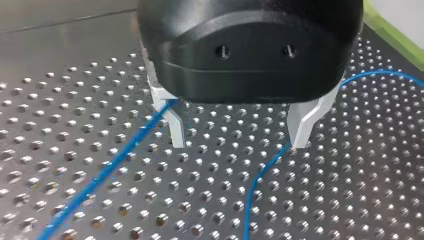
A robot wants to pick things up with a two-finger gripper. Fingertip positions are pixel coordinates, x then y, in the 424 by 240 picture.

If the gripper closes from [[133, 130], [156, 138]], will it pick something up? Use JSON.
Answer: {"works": true}

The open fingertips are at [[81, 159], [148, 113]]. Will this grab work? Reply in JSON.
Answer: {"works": false, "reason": "misses"}

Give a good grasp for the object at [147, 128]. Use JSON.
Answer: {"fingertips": [[98, 174], [160, 122]]}

